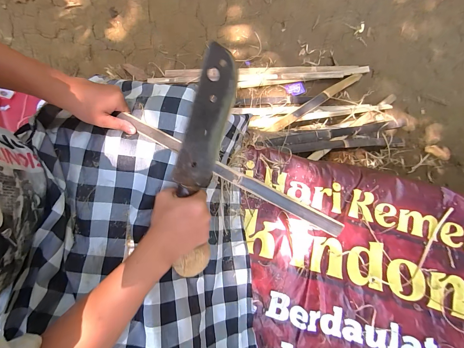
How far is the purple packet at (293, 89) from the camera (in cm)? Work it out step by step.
Edge pixels: (286, 91), (304, 86)
Real span: about 9.1 cm
Apparent span = sqrt((304 - 286)^2 + (91 - 86)^2) = 19 px
Focal length: about 240 px
Depth = focal length * real span / apparent span = 240 * 9.1 / 19 = 114.9 cm
